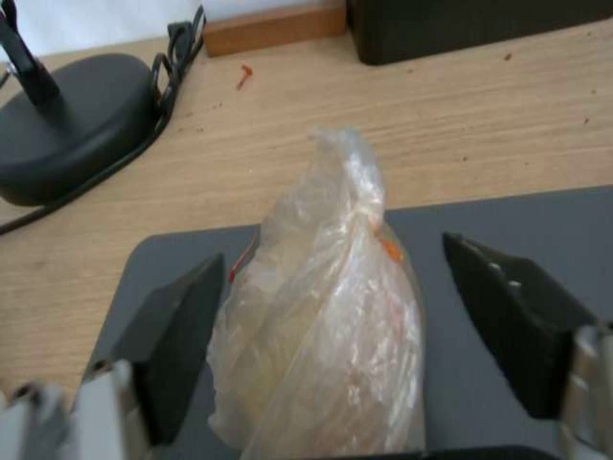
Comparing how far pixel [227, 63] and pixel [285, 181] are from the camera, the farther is pixel [227, 63].
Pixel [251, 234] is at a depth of 21.3 cm.
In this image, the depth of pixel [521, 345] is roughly 8.6 cm.
